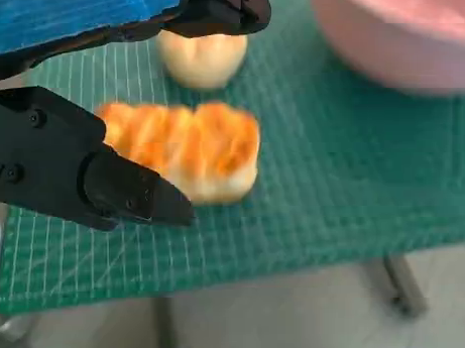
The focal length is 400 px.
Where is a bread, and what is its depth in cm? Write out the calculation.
Location: (203, 64)
Edge pixels: (161, 59), (240, 63)
Apparent size = √((240 - 161)² + (63 - 59)²) = 79 px
Actual size ≈ 6.0 cm
Depth = focal length · actual size / apparent size = 400 · 6.0 / 79 = 30.4 cm
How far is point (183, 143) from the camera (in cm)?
23.9
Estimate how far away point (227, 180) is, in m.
0.238
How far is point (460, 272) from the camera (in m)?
0.940
